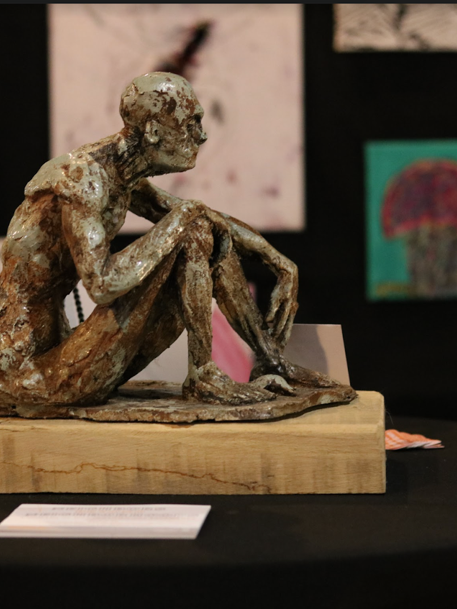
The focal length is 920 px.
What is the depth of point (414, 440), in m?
2.555
